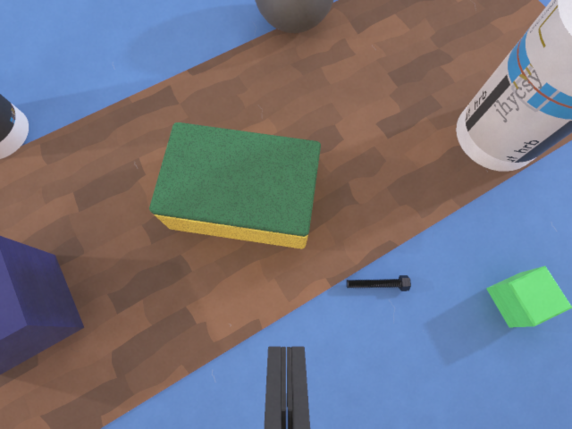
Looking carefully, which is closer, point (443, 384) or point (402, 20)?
point (443, 384)

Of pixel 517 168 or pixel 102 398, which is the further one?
pixel 517 168

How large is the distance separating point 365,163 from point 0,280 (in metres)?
0.24

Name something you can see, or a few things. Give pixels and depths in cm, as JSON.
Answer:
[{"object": "sponge", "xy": [237, 184], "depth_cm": 23.1}, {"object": "block", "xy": [529, 298], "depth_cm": 22.3}, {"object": "bolt", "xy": [387, 282], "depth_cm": 24.6}]

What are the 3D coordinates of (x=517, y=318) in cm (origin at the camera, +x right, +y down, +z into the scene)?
(14.7, 6.6, 23.1)

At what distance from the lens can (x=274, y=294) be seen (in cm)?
24.9

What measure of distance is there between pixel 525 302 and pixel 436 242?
64 mm

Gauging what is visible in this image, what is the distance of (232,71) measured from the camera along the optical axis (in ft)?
1.01

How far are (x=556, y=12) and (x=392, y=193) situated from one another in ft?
0.45

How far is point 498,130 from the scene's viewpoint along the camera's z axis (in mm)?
245

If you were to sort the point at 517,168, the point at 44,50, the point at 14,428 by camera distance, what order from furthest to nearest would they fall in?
the point at 44,50 → the point at 517,168 → the point at 14,428

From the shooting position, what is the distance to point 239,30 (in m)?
0.32

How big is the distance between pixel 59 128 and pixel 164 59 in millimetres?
102

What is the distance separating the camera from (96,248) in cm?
25.9

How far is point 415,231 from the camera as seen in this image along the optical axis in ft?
0.86

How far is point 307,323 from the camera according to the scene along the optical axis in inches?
9.62

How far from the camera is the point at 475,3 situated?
13.05 inches

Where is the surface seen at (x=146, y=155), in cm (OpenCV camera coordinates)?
(-10.8, -4.5, 28.1)
